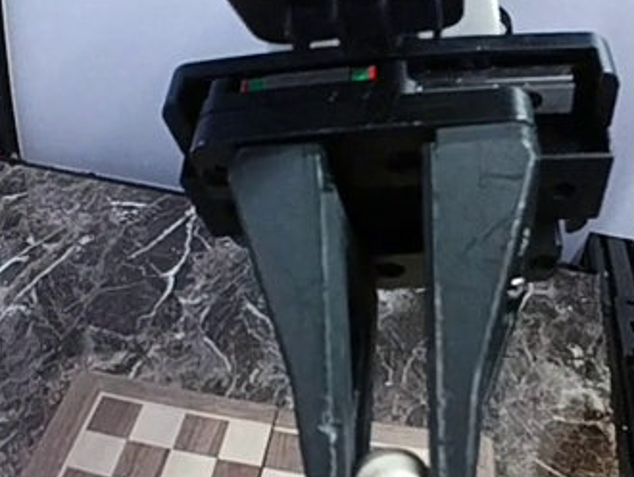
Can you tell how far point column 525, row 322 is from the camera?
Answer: From where the picture was taken, point column 525, row 322 is about 544 millimetres away.
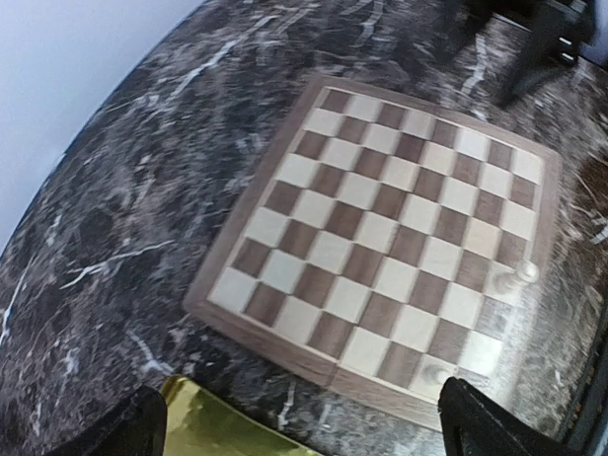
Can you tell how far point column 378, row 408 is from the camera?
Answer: From where the picture was taken, point column 378, row 408 is about 227 millimetres away.
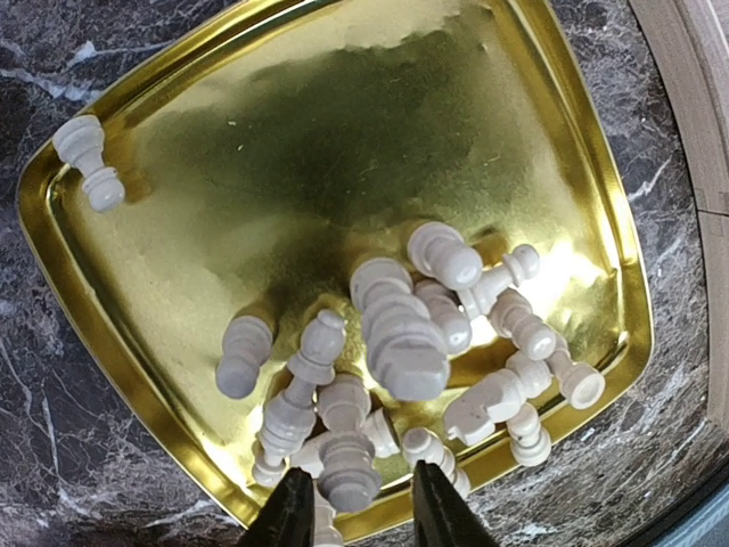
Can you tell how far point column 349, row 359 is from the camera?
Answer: From where the picture was taken, point column 349, row 359 is about 124 millimetres away.
